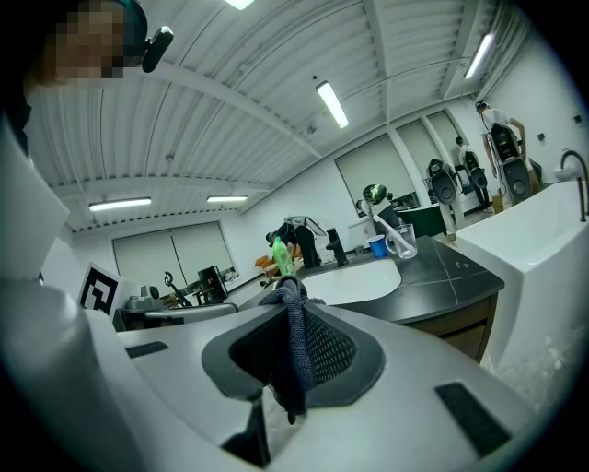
<question>Camera distance of the spot at column 316, row 171 in cm? Round it. Write numbers in words.</question>
<answer>Three hundred seventy centimetres.</answer>
<question>Which is nearest the camera out of the spot at column 345, row 128 and the dark blue cloth at pixel column 296, row 354?</question>
<answer>The dark blue cloth at pixel column 296, row 354.</answer>
<question>which is deeper the spot at column 326, row 327 or the spot at column 410, row 307</question>
<answer>The spot at column 410, row 307.</answer>
<question>The spot at column 387, row 174 — depth in cm? Round it. Write numbers in words.</question>
<answer>Two hundred ninety-one centimetres.</answer>
<question>Quick one: depth of the spot at column 241, row 285 in cm? Round it. Write numbers in words.</question>
<answer>Four hundred forty-six centimetres.</answer>
<question>I want to know how far the spot at column 225, row 213 is from the camera. [cm] Round it. Write numbers in words.</question>
<answer>Four hundred seventy-six centimetres.</answer>
